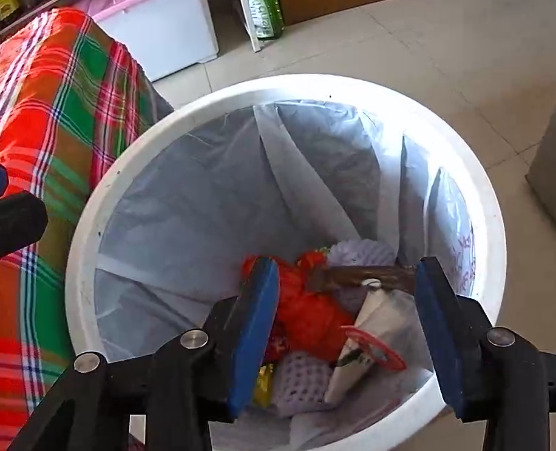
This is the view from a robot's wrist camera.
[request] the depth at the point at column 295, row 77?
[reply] Close to 9.7 inches.
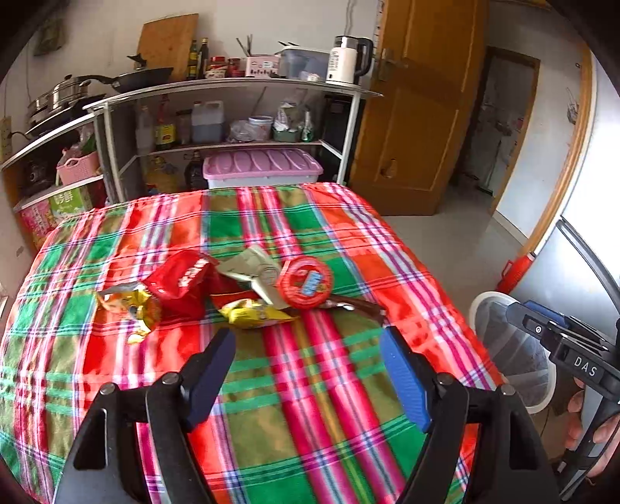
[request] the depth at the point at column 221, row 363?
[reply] Close to 3.5 inches.
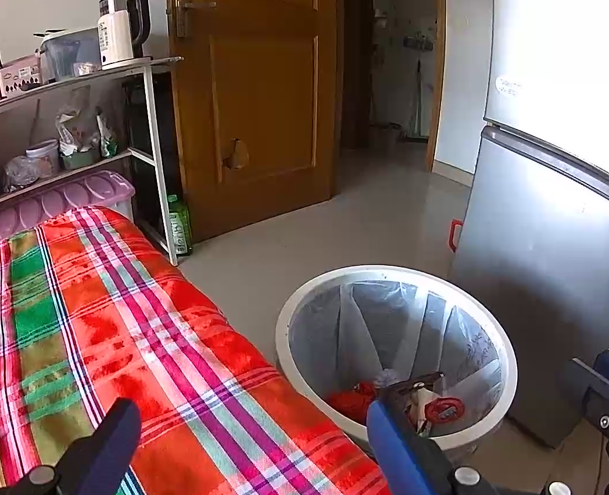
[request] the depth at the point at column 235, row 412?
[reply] Close to 7.5 inches.
